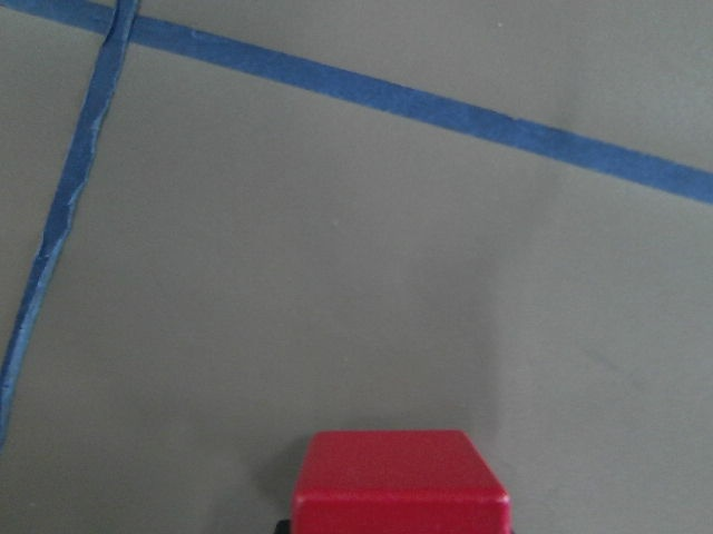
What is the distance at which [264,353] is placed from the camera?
0.578ft

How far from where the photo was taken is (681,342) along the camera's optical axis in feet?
0.556

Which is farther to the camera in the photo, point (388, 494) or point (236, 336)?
point (236, 336)

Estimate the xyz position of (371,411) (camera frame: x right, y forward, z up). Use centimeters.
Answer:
(0.5, 17.4, -4.7)

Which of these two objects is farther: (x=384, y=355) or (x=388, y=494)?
(x=384, y=355)

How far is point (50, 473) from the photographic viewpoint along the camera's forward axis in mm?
179

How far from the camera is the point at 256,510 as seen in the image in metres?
0.175

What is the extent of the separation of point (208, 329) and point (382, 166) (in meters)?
0.081

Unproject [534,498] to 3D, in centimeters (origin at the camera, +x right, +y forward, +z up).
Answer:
(5.8, 17.1, -7.6)

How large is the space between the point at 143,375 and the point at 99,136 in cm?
8.5

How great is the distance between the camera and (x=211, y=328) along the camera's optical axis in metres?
0.177

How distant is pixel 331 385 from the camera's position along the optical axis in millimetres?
175

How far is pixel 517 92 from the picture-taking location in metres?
0.174

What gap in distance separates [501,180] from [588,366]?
68 mm

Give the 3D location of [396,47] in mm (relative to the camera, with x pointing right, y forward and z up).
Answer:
(13, 176, 76)

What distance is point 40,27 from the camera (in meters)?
0.183

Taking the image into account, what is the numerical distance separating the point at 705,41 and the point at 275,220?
0.509 ft

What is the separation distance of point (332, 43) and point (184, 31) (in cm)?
5.2

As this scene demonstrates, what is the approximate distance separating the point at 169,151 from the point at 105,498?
0.122 metres

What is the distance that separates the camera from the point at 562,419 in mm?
171
